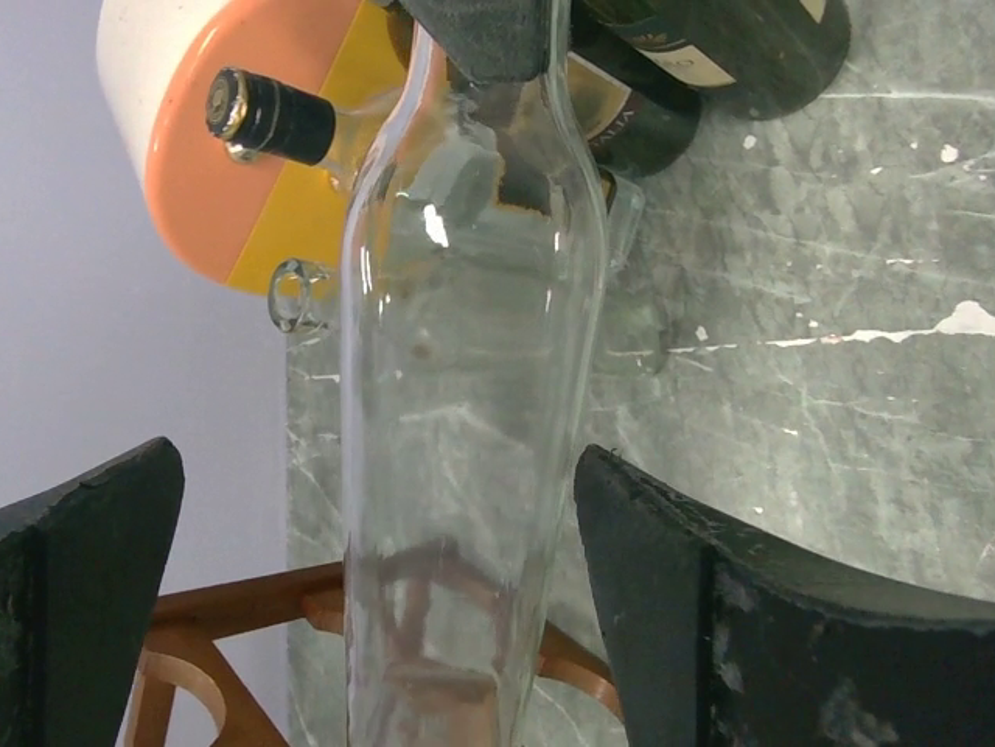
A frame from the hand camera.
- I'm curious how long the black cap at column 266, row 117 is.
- 52 millimeters
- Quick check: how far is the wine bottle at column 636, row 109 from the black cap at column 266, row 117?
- 207 millimeters
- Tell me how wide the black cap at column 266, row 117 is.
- 27 millimeters
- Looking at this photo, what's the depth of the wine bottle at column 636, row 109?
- 360 millimeters
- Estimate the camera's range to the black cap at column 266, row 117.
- 266 millimeters
